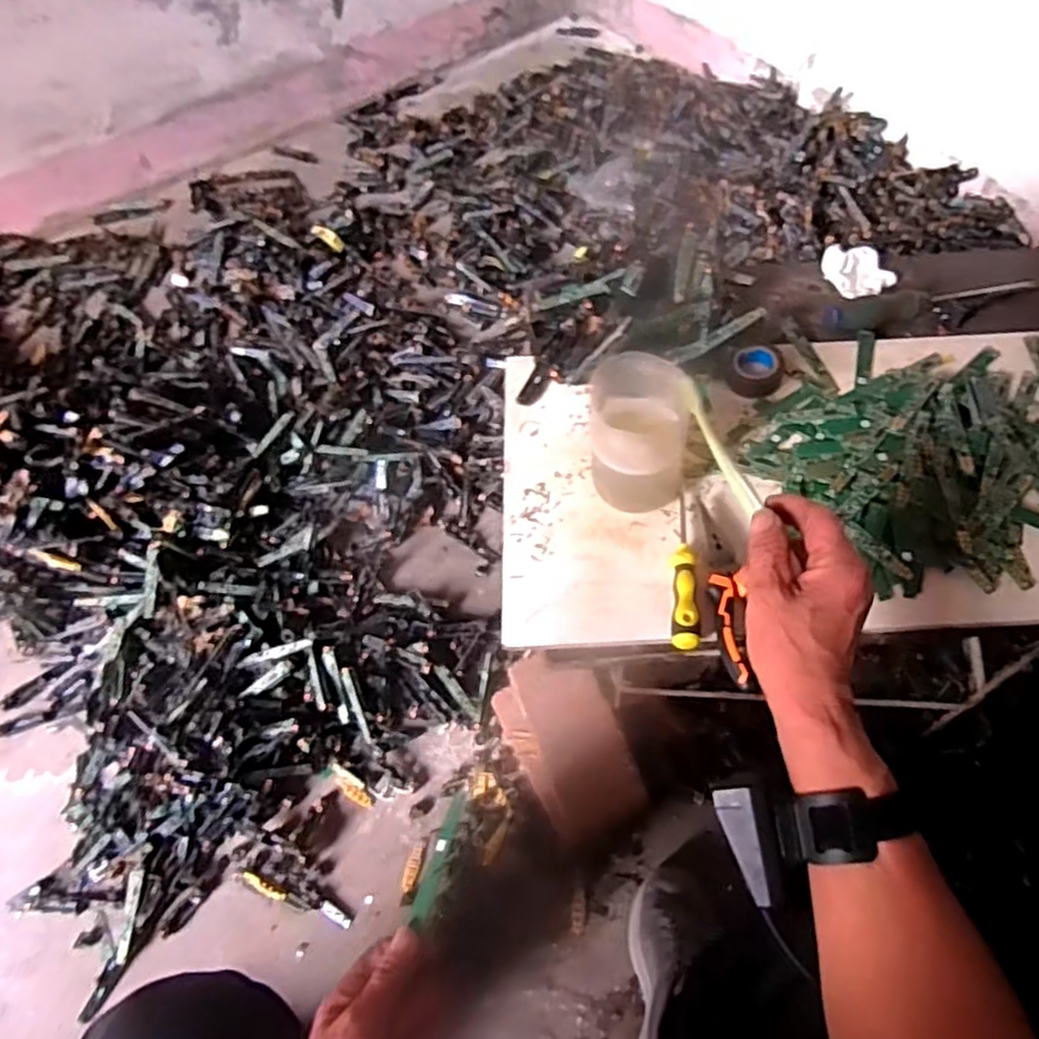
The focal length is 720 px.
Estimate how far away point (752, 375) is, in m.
0.627
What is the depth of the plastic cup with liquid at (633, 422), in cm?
55.6
